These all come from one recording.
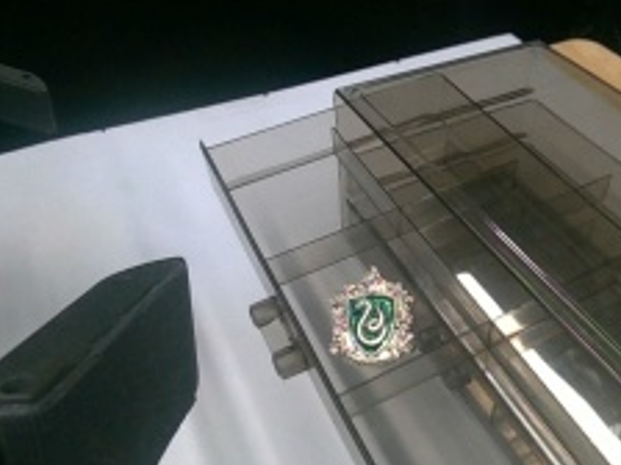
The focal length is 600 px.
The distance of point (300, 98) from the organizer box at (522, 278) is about 34 cm.
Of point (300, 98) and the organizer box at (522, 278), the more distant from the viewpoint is point (300, 98).
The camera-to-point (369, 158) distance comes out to 31 cm.
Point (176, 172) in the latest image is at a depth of 44 cm.
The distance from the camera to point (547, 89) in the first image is 34 cm.
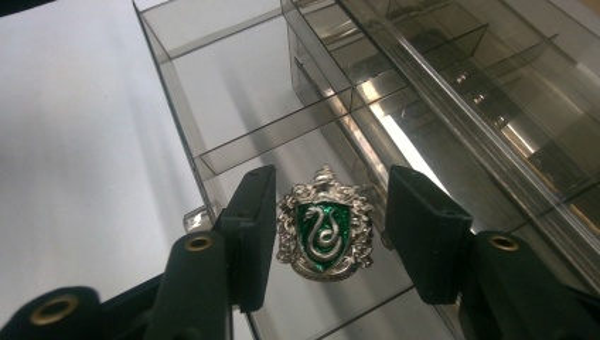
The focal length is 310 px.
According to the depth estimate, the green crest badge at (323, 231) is 9 cm from the camera.
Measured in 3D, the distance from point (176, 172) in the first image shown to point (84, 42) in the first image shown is 47 cm.
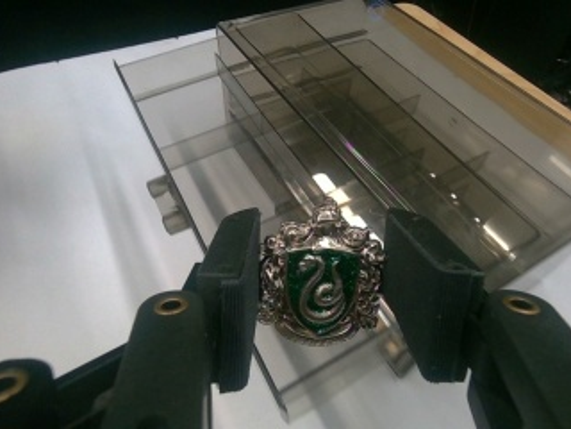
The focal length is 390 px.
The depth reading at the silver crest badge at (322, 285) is 9 cm.
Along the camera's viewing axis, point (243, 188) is 31 cm out.
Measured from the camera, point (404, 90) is 30 cm away.
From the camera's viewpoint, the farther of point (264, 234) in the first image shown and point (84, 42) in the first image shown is point (84, 42) in the first image shown.
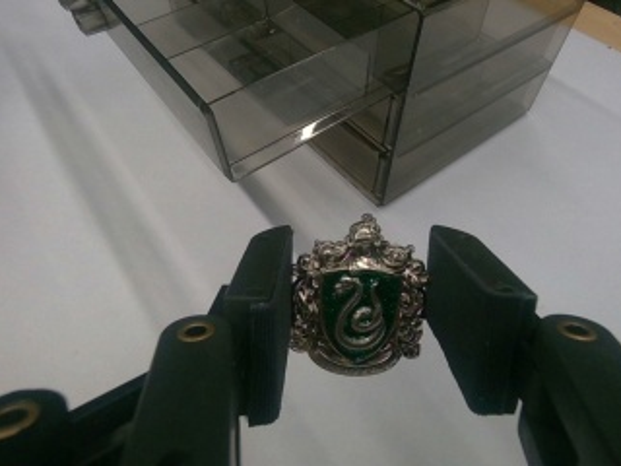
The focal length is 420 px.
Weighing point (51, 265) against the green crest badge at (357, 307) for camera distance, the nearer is the green crest badge at (357, 307).
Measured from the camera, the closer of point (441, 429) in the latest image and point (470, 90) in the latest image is point (441, 429) in the latest image.
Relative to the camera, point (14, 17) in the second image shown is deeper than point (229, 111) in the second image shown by 5 cm.
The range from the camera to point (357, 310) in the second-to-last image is 9 cm.
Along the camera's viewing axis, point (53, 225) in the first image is 41 cm out.
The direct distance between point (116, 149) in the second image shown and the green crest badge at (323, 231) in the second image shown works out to 18 cm.
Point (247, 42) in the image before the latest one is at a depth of 25 cm.
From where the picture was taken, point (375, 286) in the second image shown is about 17 cm away.
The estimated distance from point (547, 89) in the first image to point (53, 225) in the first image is 32 cm.
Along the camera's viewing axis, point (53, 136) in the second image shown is 22 cm out.
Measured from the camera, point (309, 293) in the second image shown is 17 cm away.
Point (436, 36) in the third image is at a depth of 27 cm.
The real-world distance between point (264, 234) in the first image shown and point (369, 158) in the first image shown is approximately 10 cm.
